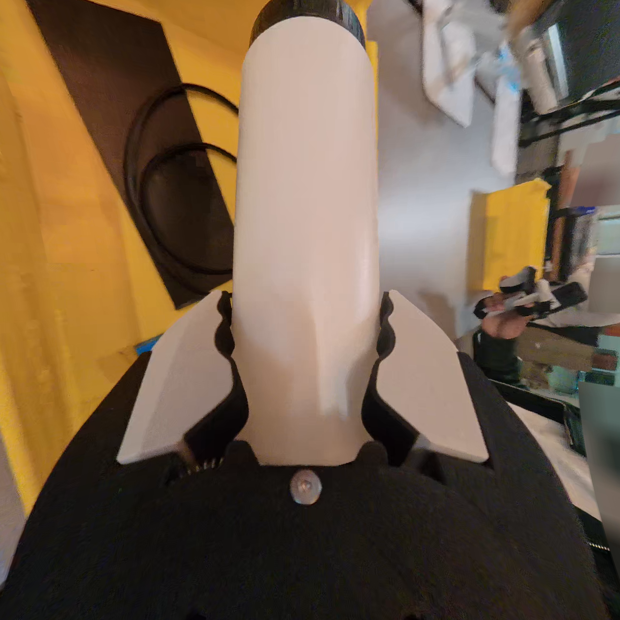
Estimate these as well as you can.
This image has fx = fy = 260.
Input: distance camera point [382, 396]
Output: That's 7.2 centimetres.
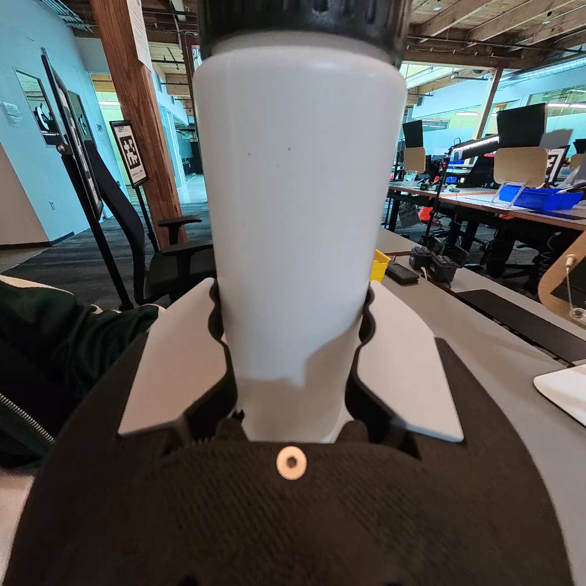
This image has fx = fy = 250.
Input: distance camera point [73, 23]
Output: That's 399.3 centimetres.
